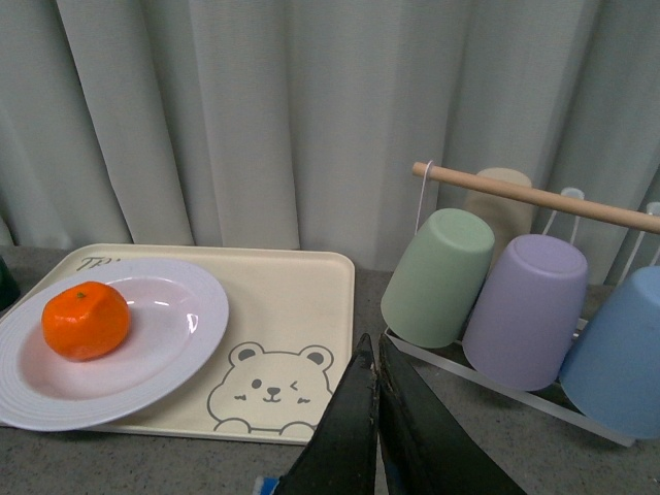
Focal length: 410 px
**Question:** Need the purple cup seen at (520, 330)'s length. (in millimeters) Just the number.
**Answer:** 120

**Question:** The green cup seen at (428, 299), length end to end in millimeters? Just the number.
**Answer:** 123

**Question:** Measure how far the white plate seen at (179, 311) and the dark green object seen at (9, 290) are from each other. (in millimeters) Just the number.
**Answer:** 218

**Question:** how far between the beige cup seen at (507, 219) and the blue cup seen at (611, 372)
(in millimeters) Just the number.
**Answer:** 162

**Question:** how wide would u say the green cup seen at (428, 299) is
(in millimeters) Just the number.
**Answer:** 67

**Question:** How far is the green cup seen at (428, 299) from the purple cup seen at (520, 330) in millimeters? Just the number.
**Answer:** 72

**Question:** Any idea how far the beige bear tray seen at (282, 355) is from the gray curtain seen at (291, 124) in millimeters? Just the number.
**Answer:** 258

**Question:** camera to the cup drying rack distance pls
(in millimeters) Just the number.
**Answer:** 376

